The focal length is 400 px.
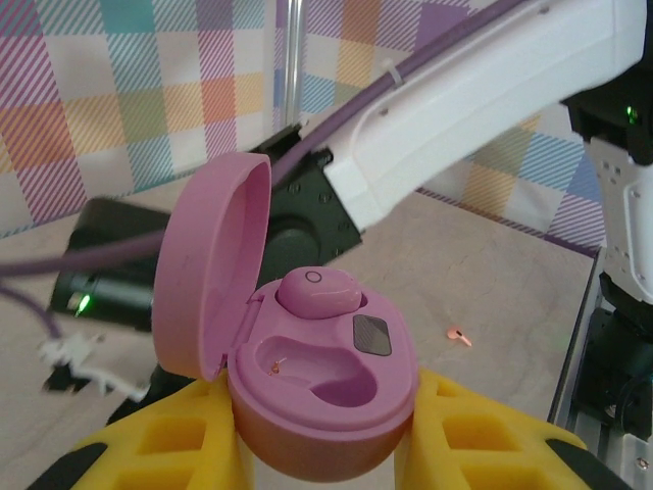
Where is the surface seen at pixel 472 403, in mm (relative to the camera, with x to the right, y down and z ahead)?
(27, 28, 70)

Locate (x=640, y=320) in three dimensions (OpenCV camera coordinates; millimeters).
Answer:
(330, 76, 409)

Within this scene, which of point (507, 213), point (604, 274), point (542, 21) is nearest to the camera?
point (542, 21)

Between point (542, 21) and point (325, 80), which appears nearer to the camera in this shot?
point (542, 21)

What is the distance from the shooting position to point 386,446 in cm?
6.9

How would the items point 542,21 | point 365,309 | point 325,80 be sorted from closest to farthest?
point 365,309 < point 542,21 < point 325,80

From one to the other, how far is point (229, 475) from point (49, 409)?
405mm

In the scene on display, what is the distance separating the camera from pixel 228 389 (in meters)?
0.076

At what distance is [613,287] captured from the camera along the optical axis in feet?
1.368

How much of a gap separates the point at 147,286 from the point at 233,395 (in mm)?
165

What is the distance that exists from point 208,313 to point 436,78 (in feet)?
0.585

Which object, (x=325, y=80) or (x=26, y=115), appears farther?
(x=325, y=80)

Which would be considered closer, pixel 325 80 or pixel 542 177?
pixel 542 177

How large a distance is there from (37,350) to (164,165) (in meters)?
0.455

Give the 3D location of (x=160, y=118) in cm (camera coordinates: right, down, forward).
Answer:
(-29.8, -23.7, 74.2)

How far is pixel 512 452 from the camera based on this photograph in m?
0.057

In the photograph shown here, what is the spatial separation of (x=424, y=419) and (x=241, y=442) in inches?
1.31

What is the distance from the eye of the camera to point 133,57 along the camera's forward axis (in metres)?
0.660

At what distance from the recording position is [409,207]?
0.778 metres

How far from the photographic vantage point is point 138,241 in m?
0.194

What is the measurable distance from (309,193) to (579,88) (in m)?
0.158

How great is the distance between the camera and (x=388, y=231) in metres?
0.694

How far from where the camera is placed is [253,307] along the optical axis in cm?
9.6
